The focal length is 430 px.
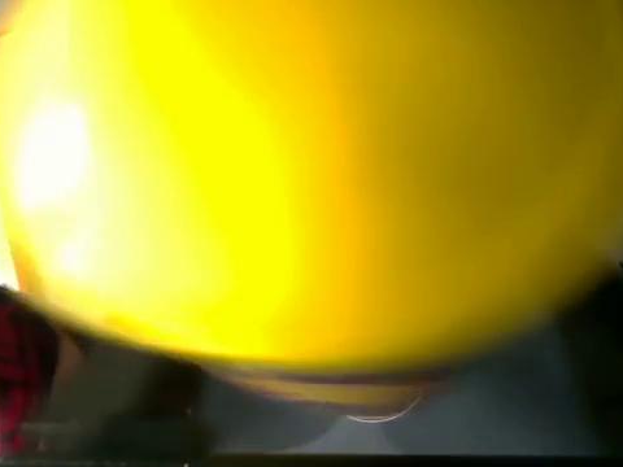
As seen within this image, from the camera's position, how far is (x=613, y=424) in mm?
189

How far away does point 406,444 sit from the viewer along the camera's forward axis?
198mm

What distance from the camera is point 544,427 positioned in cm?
19.3

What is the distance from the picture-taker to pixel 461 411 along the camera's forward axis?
201 mm

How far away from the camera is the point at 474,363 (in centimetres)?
21.0

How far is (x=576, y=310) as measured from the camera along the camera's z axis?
0.21m

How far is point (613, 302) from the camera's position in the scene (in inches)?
8.32

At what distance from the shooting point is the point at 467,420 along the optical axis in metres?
0.20

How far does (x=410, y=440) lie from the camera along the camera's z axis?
0.20 m
